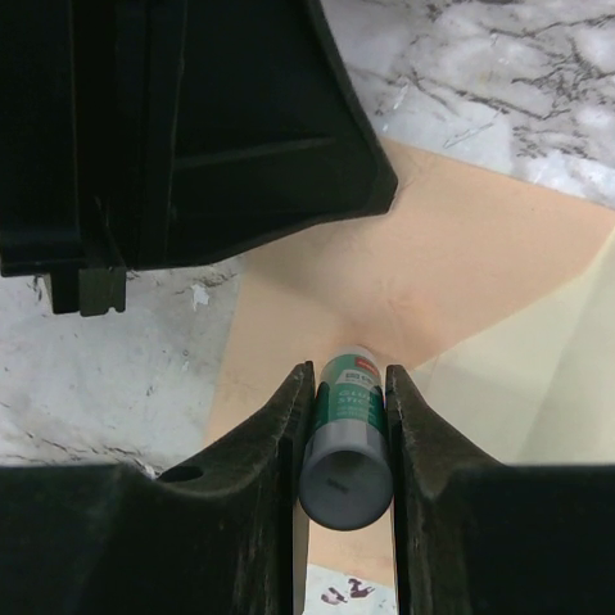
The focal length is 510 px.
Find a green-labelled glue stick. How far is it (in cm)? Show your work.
Position in the image: (351, 417)
Edges: (308, 441), (387, 441)
Apparent size = 387 - 308 = 79 px
True size ≈ 1.7 cm
Depth = focal length * true size / apparent size = 510 * 1.7 / 79 = 11.0 cm
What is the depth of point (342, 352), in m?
0.16
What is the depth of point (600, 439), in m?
0.18
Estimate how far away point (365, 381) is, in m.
0.13
